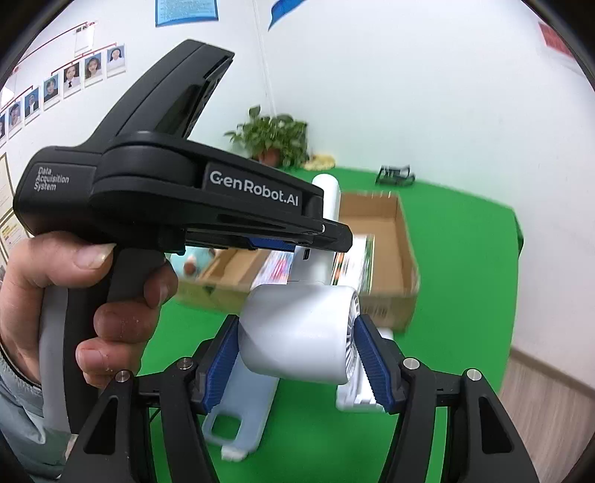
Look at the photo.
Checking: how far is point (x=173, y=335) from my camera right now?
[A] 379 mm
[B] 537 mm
[A] 379 mm
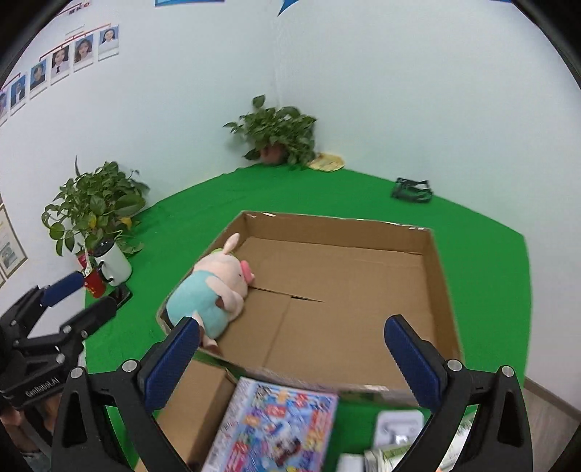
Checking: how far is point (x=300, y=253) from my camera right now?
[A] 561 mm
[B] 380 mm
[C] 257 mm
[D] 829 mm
[A] 561 mm
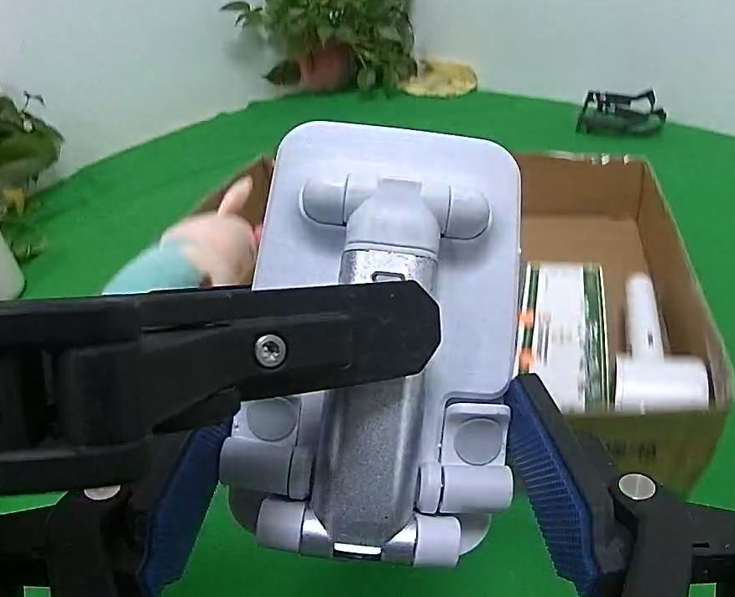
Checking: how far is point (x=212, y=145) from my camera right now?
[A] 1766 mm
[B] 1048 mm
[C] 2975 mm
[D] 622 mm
[B] 1048 mm
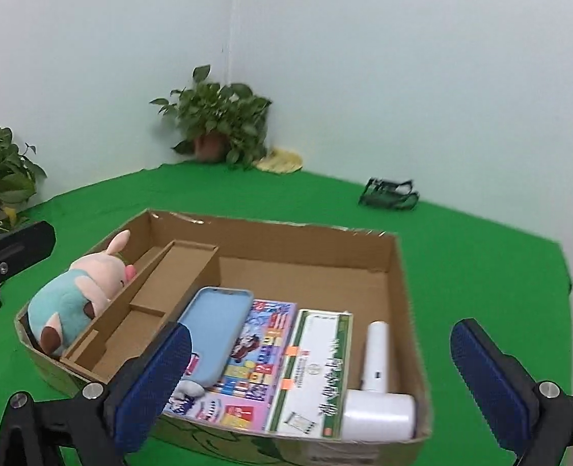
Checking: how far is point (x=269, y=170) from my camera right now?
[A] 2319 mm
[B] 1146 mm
[B] 1146 mm
